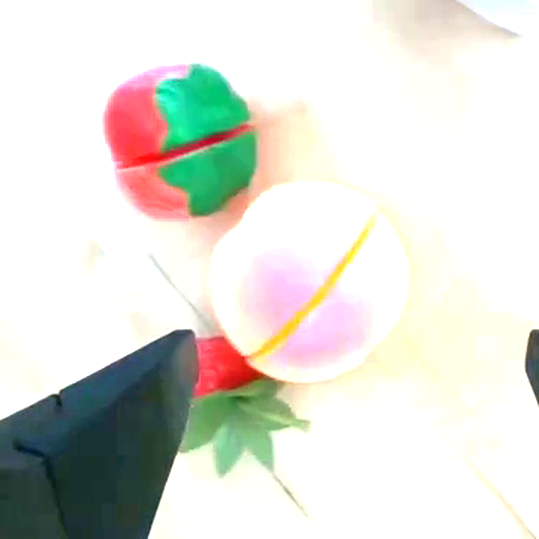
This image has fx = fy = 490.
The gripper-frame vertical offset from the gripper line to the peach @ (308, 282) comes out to 0.5 inches up.
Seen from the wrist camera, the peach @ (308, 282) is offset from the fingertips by 0.6 inches to the left.
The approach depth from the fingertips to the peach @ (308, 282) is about 0.4 inches.
